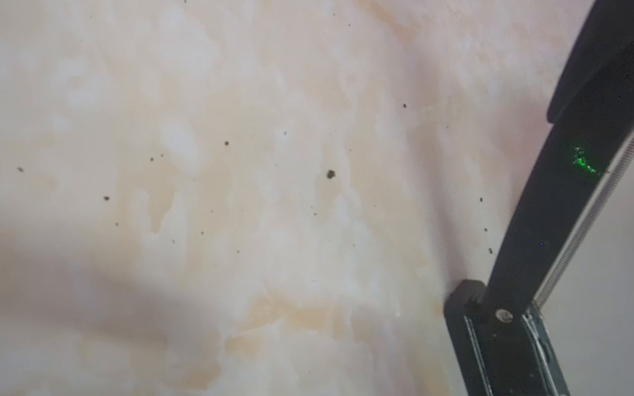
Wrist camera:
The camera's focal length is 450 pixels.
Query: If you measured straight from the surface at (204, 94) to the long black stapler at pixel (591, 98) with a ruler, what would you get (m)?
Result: approx 0.134 metres
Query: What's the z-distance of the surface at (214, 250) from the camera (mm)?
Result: The depth is 134 millimetres.
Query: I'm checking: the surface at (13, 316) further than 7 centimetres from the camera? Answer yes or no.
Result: Yes
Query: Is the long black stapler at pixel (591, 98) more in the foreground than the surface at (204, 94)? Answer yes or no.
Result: No
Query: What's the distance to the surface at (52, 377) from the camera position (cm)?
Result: Estimated at 8.9 centimetres.
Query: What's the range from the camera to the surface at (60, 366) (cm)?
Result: I'd estimate 9.1 centimetres.
